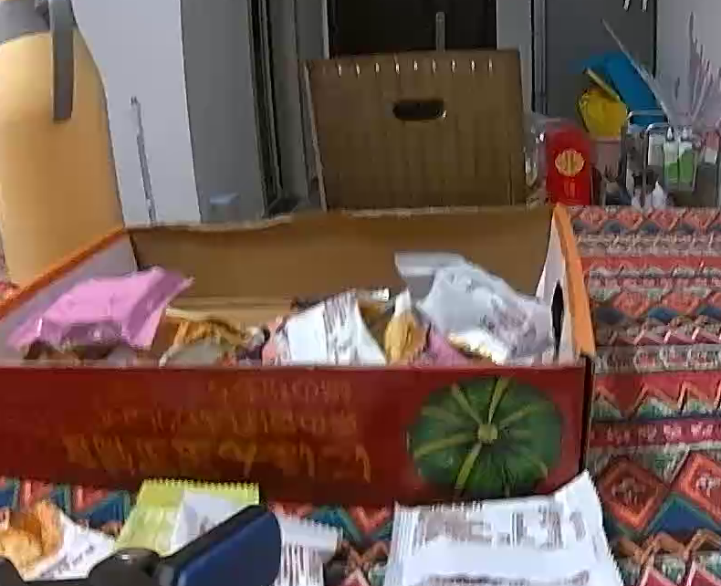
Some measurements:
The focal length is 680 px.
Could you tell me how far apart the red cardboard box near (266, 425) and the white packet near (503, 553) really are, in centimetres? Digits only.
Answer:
10.4
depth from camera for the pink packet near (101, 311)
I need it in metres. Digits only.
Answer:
0.343
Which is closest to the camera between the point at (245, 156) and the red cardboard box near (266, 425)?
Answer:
red cardboard box near (266, 425)
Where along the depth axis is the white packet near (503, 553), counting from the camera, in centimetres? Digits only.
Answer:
21.5
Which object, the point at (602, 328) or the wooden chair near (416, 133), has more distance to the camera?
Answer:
wooden chair near (416, 133)
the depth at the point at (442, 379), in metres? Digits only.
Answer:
0.237
